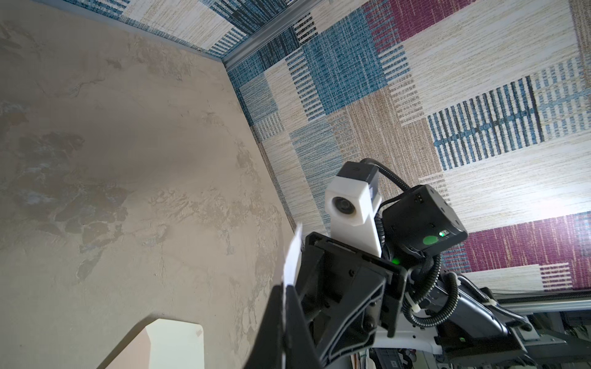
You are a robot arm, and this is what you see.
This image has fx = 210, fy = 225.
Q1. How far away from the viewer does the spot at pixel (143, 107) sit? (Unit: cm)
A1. 38.0 centimetres

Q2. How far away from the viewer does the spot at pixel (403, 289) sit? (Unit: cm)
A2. 17.8 centimetres

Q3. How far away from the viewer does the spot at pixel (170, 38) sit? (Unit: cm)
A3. 52.3 centimetres

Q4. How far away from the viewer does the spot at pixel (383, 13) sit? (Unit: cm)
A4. 55.8 centimetres

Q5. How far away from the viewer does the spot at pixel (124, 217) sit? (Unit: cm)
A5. 29.9 centimetres

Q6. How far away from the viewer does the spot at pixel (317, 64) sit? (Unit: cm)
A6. 64.9 centimetres

